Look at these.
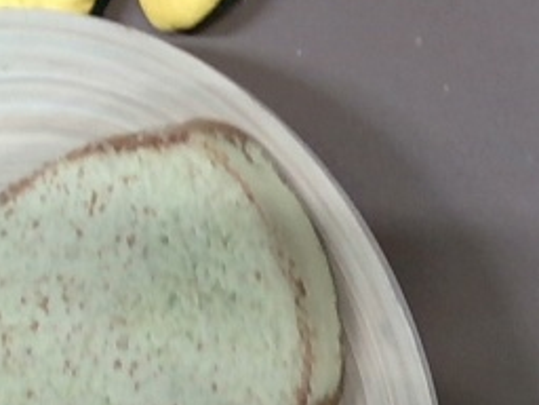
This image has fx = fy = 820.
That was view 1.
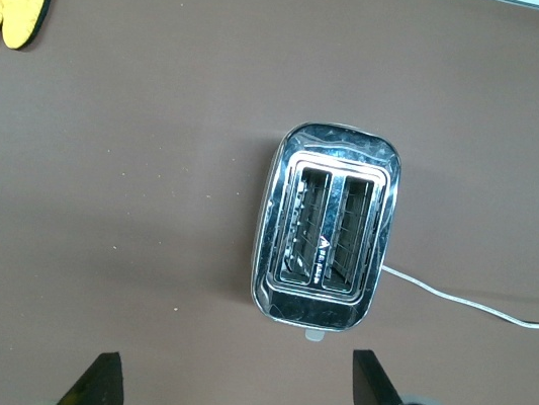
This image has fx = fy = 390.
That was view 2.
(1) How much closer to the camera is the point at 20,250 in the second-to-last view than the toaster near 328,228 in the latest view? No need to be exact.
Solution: 7 inches.
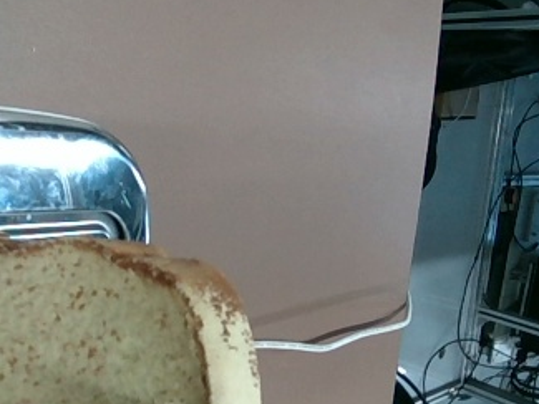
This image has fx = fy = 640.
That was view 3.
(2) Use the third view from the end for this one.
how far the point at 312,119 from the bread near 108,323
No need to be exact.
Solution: 4 inches.
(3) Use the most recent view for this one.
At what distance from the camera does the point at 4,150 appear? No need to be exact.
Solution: 10 inches.
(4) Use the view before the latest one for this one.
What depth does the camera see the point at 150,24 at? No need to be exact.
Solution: 25 inches.
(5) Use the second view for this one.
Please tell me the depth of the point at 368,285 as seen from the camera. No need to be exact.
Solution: 18 inches.
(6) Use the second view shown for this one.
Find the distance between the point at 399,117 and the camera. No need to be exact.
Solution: 26 inches.
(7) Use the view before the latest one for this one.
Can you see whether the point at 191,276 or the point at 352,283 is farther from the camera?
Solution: The point at 191,276.
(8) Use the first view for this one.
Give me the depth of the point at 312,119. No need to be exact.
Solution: 11 inches.
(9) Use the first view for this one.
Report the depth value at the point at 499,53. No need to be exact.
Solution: 10 inches.
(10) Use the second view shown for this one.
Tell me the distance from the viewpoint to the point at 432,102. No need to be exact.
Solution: 26 inches.
